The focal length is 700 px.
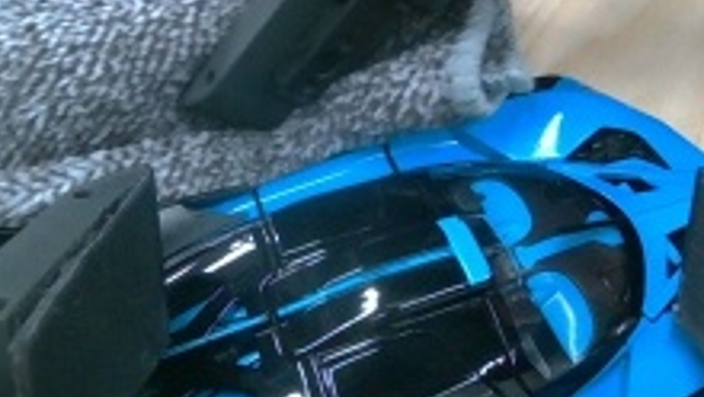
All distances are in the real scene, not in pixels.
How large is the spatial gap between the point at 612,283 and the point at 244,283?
5.8cm

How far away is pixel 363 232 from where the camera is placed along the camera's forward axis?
0.356 ft

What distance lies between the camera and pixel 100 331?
7.2cm

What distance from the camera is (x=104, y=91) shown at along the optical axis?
0.392ft

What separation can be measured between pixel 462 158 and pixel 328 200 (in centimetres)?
2.6

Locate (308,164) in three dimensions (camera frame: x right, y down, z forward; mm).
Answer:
(-8, -6, 127)

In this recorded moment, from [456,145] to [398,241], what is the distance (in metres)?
0.03

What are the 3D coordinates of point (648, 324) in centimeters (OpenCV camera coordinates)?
(4.6, 2.0, 10.9)

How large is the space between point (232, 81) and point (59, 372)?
0.07 m

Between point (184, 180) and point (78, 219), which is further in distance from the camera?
point (184, 180)

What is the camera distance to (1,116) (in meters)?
0.12

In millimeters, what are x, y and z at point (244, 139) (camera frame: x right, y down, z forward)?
(-20, -11, 128)

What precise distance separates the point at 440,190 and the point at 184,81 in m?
0.05

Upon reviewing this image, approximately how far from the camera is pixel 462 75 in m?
0.12

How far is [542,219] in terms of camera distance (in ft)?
0.39

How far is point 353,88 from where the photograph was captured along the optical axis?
12.5cm

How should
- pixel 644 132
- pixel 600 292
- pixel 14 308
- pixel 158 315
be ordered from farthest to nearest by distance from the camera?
pixel 644 132
pixel 600 292
pixel 158 315
pixel 14 308

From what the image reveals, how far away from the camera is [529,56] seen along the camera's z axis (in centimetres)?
17.0

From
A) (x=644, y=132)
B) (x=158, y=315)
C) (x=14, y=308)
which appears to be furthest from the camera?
(x=644, y=132)

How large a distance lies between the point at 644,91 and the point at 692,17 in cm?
3.1

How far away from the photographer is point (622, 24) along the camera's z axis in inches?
6.90

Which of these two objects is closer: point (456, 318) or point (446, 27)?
point (456, 318)
